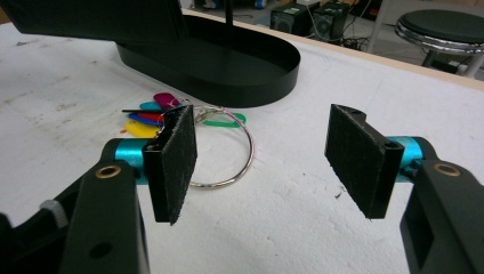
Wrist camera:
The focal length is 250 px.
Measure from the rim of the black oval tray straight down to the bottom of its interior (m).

0.03

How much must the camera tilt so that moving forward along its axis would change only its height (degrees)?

48

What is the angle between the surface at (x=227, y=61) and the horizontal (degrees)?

1

